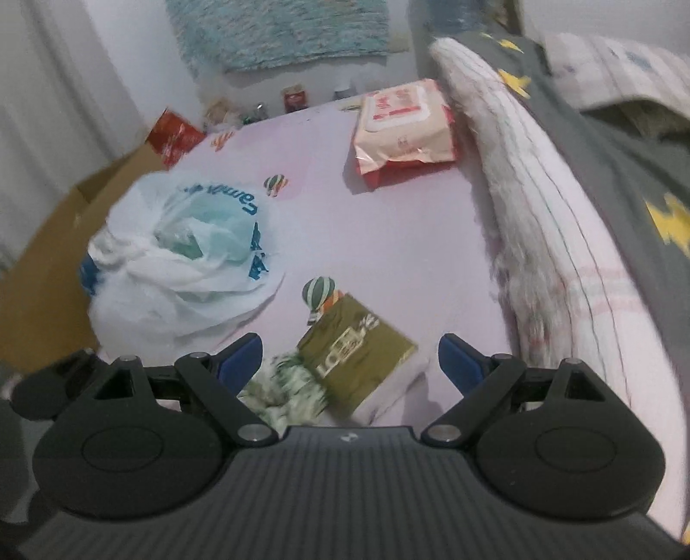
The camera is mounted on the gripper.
- What is the distance between the camera and the spot at [325, 50]? [cm] Number only.
= 147.2
- Could you check which is nearer to the camera, the rolled white towel at [548, 241] or the knotted white plastic bag at [181, 258]?
= rolled white towel
- How far away from the viewer does the pack at [355, 349] sit? [cm] Number only.
= 18.7
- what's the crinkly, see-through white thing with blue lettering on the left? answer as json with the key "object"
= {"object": "plastic bag"}
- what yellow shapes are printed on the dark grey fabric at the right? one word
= stars
- Can you tell how far the spot at [154, 111] is from the camera? [cm] Number only.
= 135.7
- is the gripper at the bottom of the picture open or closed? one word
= open
